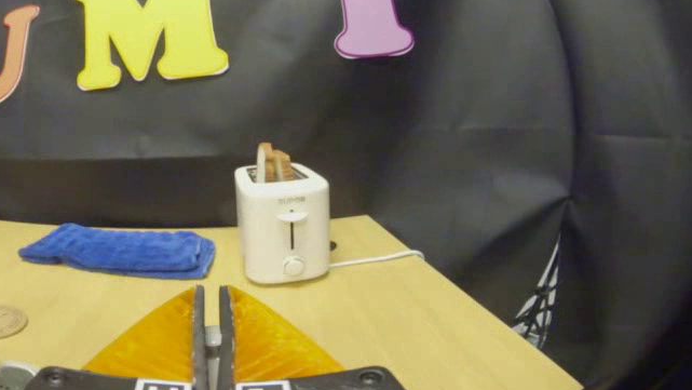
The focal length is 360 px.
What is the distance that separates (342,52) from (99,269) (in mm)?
580

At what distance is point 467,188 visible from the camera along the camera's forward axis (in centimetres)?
65.3

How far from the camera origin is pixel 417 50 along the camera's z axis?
0.578 meters

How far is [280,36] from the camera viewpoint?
1.828 feet

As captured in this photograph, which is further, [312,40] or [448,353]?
[312,40]

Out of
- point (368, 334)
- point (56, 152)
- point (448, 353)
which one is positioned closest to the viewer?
point (448, 353)

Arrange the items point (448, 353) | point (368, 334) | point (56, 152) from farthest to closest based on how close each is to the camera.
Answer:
point (56, 152), point (368, 334), point (448, 353)

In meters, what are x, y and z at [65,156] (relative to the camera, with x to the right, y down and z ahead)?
(-0.562, -0.071, 0.534)

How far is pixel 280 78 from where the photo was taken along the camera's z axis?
576 millimetres

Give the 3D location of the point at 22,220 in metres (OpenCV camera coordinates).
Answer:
(-0.730, 0.114, 0.553)

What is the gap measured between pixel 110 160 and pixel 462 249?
2.398 ft

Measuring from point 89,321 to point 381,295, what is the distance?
361 millimetres

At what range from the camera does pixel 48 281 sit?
0.367 meters

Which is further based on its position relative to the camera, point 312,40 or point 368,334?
point 312,40

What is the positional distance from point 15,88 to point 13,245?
0.421 metres

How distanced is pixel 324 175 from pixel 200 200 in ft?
0.806

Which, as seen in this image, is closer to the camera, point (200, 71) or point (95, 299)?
point (95, 299)

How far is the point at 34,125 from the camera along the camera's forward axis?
1.654 ft

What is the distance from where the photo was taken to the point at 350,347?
1.088 ft

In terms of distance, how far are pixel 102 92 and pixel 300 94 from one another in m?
0.400

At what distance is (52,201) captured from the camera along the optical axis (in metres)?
0.557

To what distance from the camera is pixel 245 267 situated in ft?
1.549

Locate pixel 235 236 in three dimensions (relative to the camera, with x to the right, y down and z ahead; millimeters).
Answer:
(-201, 91, 629)
